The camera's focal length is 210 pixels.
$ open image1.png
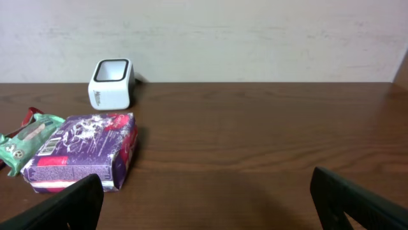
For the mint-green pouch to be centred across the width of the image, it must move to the right.
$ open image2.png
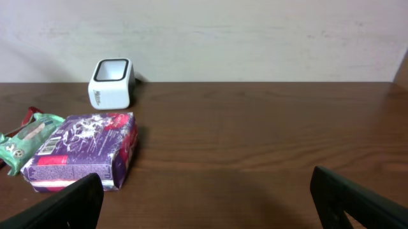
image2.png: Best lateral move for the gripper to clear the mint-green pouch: right.
